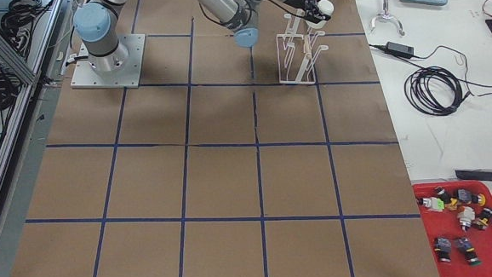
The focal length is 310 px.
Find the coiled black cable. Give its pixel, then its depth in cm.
(433, 90), 123.9 cm
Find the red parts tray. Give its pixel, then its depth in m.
(456, 214), 1.002 m
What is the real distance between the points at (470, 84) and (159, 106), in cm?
123.2
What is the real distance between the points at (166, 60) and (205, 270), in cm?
74.6
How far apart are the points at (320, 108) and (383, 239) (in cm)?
44.7
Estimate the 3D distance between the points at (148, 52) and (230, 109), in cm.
41.5
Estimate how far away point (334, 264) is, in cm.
88.2
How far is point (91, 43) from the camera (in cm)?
106.3
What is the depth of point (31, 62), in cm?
203.5
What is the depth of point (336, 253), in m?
0.895
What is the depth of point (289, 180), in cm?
100.1
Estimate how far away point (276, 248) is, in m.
0.906
